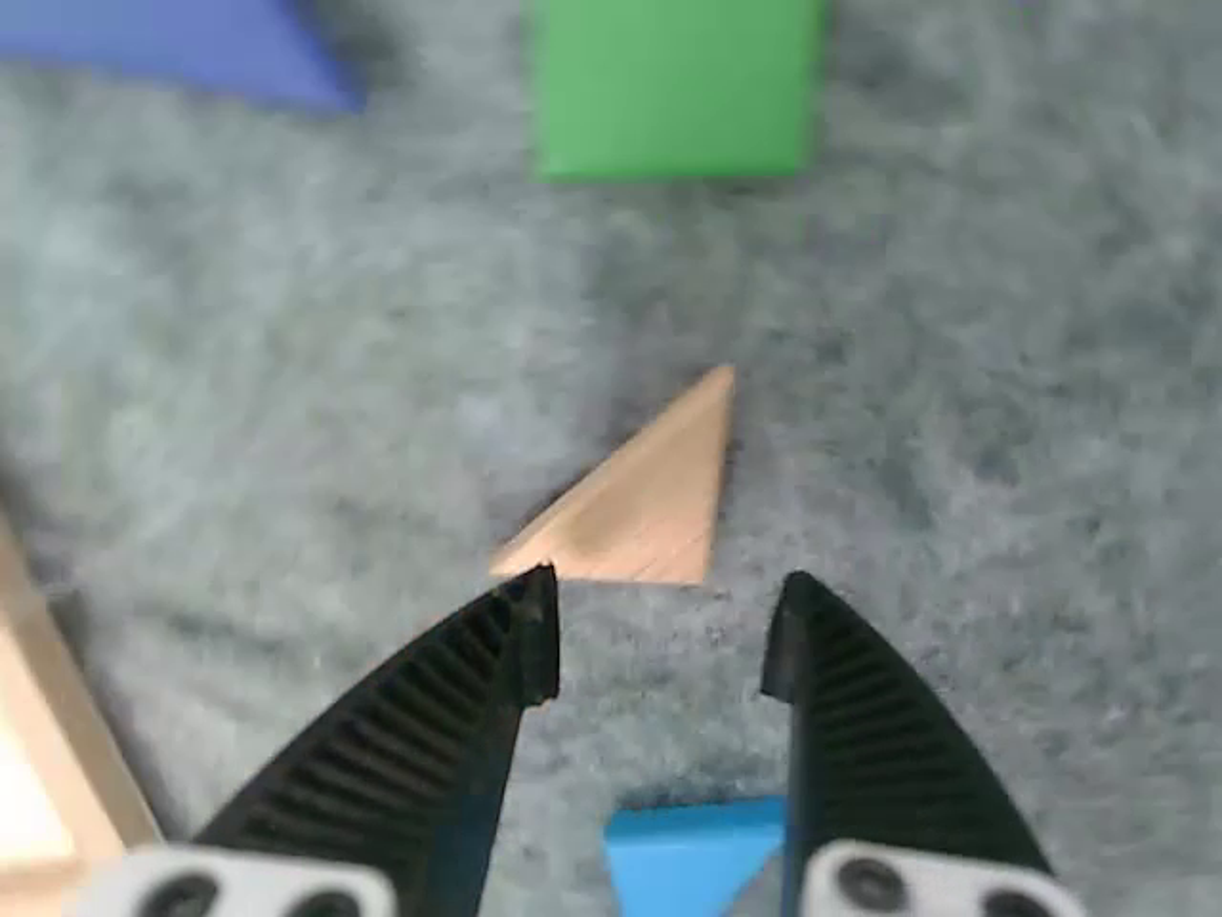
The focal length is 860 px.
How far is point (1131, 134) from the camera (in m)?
0.115
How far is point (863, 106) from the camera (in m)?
0.115
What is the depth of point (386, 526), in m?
0.140
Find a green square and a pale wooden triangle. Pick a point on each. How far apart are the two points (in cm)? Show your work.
Green square: at (678, 79), depth ≈ 10.7 cm
Pale wooden triangle: at (640, 509), depth ≈ 13.0 cm
Offset in the image plane ≈ 5.5 cm
Depth offset = 13.0 - 10.7 = 2.3 cm
Total distance = √(offset in the image plane² + depth offset²) = √(5.5² + 2.3²) = 6.0 cm
